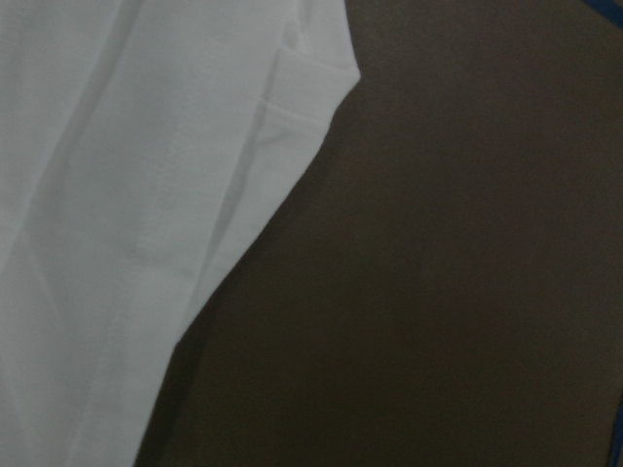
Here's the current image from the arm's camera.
Ranking point (321,278) and point (507,73) by depth, the farther comes out as point (507,73).
The image puts point (384,163) at a depth of 18 centimetres.
The distance from the camera to point (20,423) is 14 centimetres.
